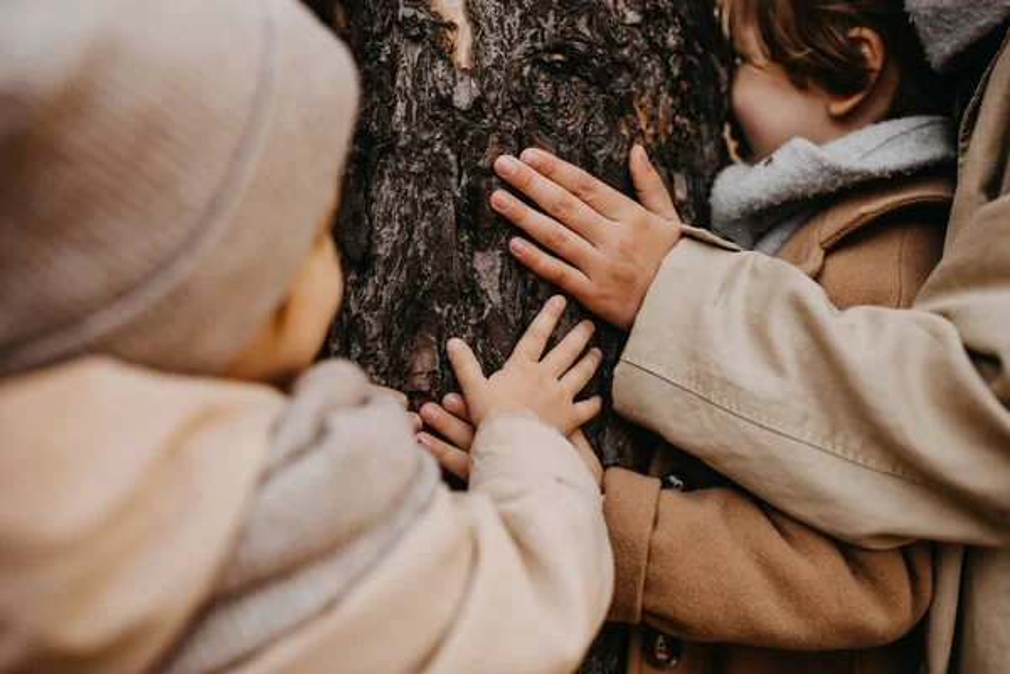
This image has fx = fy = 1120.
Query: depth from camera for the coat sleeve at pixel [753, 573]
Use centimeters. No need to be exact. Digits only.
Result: 80
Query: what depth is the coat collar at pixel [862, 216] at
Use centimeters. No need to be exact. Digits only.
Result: 88
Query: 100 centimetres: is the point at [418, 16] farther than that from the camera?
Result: No.
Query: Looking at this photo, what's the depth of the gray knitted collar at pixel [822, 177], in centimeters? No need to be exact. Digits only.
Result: 90
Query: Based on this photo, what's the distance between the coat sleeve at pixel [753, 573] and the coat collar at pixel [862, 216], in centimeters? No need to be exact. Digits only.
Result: 29
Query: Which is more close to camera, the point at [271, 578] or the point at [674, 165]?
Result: point at [271, 578]
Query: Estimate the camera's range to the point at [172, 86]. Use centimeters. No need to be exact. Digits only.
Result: 57
